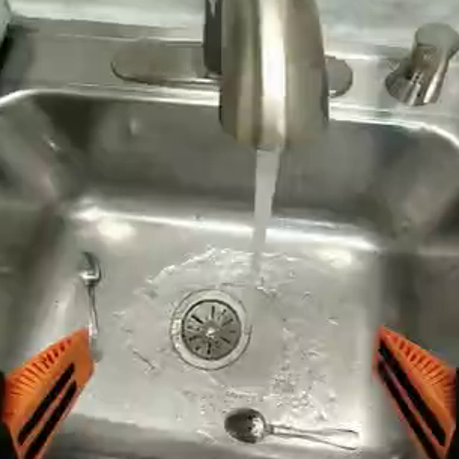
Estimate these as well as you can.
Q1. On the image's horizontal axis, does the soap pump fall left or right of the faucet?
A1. right

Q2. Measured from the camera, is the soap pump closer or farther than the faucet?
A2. farther

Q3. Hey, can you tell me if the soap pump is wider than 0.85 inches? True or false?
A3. true

